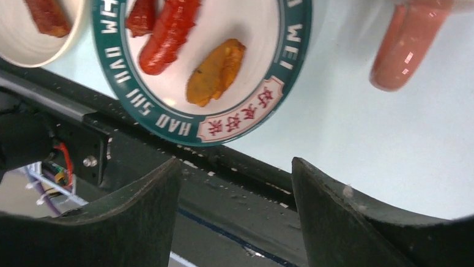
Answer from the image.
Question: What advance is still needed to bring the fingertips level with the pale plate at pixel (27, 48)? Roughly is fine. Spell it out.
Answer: Nineteen centimetres

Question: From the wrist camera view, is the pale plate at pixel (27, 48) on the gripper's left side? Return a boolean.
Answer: True

